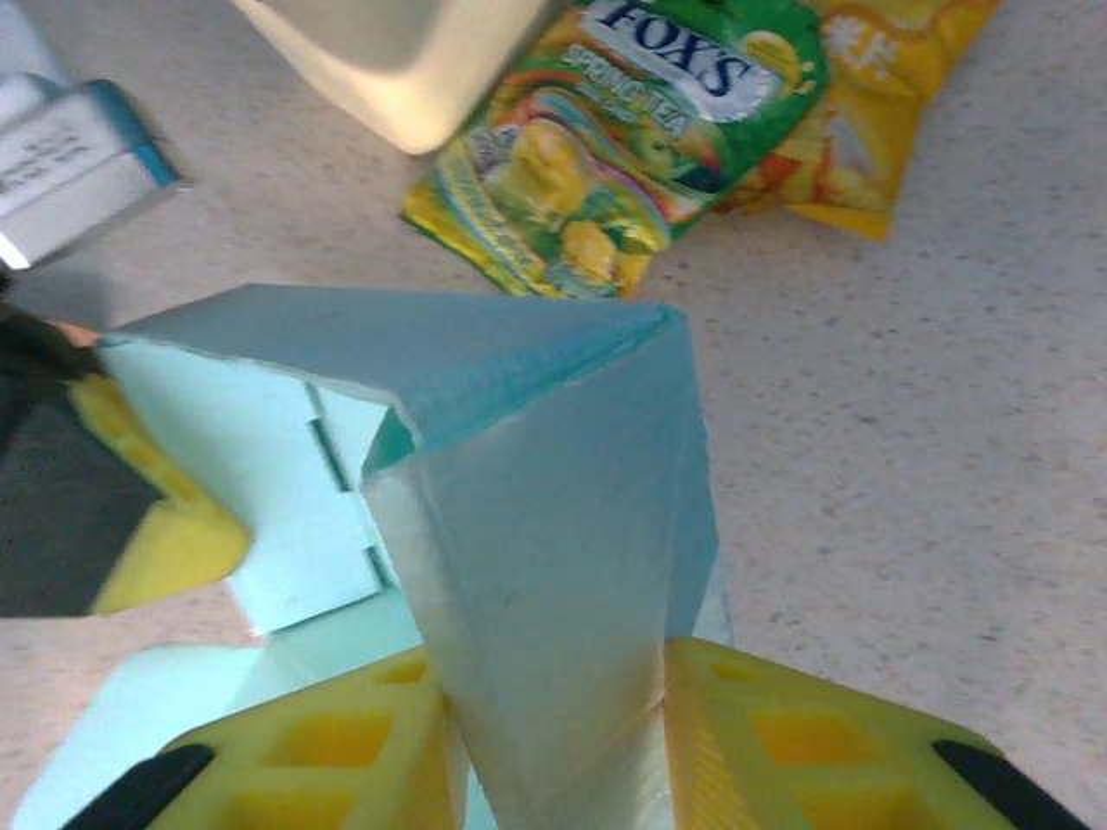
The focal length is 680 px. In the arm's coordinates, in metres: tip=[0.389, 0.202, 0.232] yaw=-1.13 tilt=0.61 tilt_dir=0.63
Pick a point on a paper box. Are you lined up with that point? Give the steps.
Paper box: pixel (518, 519)
Spot straight below the gripper: (566, 673)
Offset right in the picture ≈ -0.002 m
Offset up in the picture ≈ 0.021 m
Picture right, in the arm's axes = (cos(yaw), sin(yaw)) = (cos(-1.13), sin(-1.13)) = (0.427, -0.904)
Picture up, in the arm's axes = (-sin(yaw), cos(yaw)) = (0.904, 0.427)
Move = offset right · picture right + offset up · picture up = -0.002 · (0.427, -0.904) + 0.021 · (0.904, 0.427) = (0.018, 0.011) m
New position = tip + move = (0.389, 0.202) + (0.018, 0.011) = (0.407, 0.213) m
Length of the move = √(0.018² + 0.011²) = 0.021 m
Lined up (within 0.02 m)? 0.021 ≥ 0.02, so no
